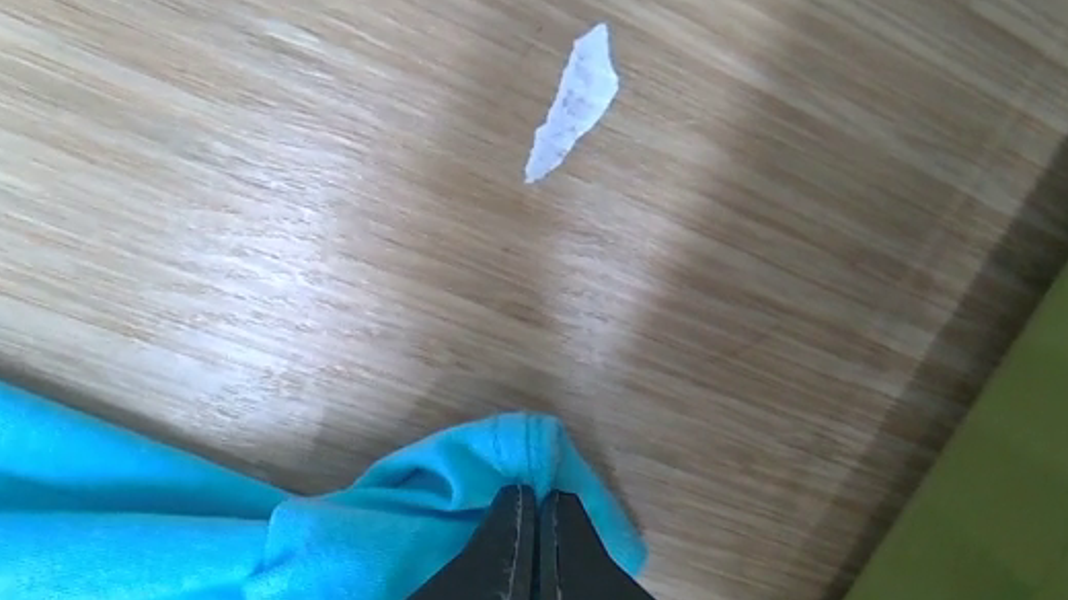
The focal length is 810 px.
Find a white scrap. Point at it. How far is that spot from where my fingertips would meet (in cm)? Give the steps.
Where the fingertips would meet: at (538, 507), depth ≈ 14.9 cm
White scrap: at (571, 103), depth ≈ 14.4 cm
Ahead = object depth − fingertip depth = 14.4 − 14.9 = -0.5 cm
Right of the fingertips ≈ 0.6 cm
Down from the fingertips ≈ -7.3 cm
Total distance = √(ahead² + right² + down²) = √((-0.5)² + 0.6² + (-7.3)²) = 7.3 cm
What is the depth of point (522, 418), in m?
0.157
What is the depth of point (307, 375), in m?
0.157
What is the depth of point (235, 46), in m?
0.133
